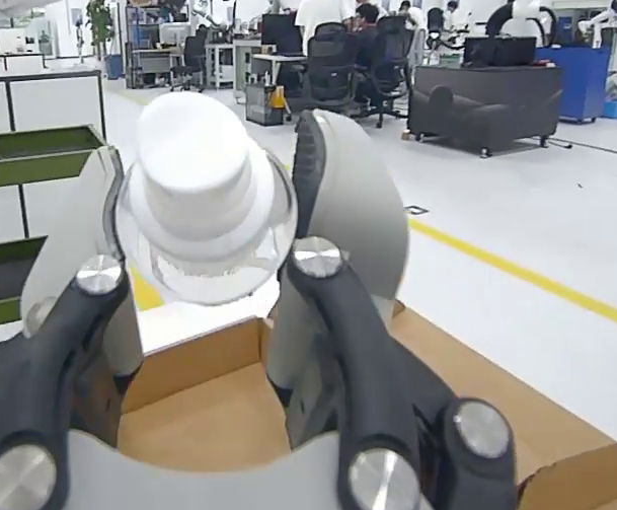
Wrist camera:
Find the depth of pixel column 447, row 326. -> Approximately 1725 mm.
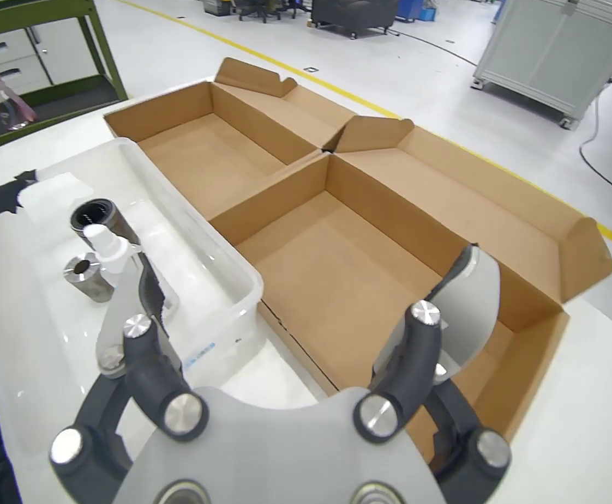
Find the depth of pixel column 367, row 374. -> Approximately 268 mm.
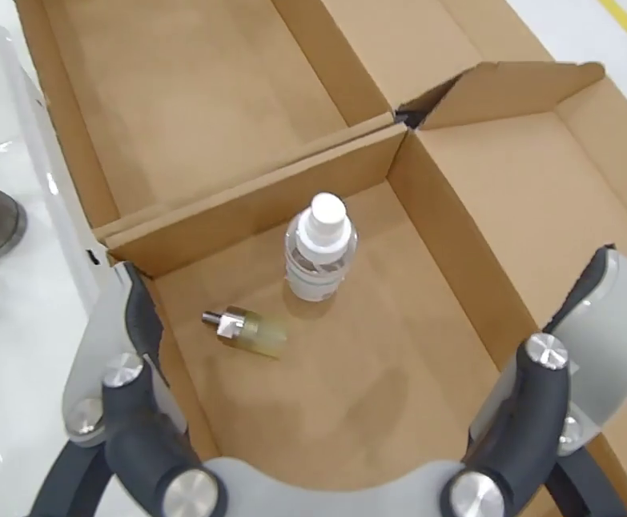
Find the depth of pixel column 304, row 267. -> Approximately 205 mm.
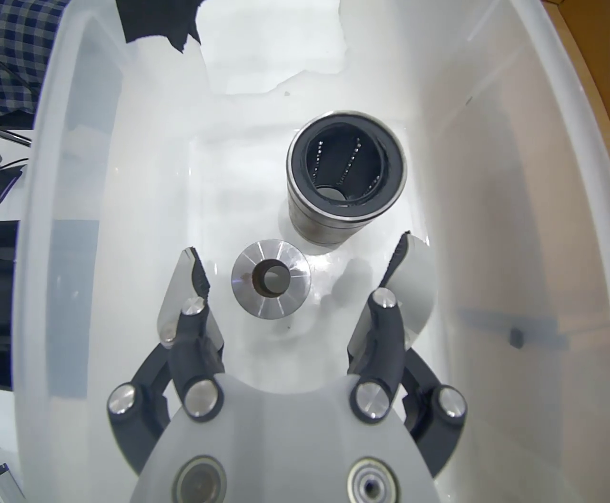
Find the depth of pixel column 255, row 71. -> Approximately 124 mm.
